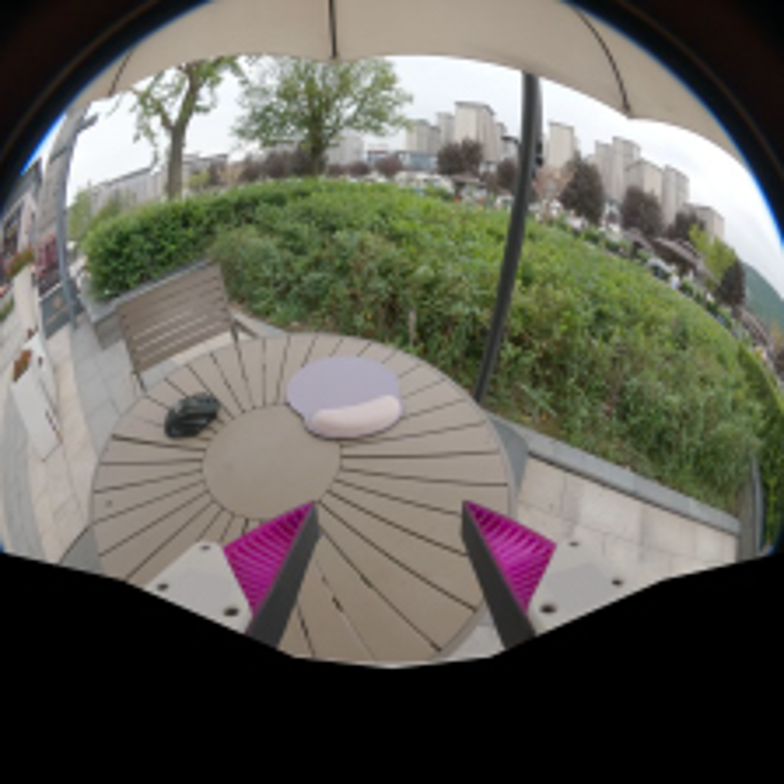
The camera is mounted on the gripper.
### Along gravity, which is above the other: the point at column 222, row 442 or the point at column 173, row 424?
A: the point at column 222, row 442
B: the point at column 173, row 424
B

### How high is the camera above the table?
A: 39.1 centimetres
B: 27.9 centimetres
A

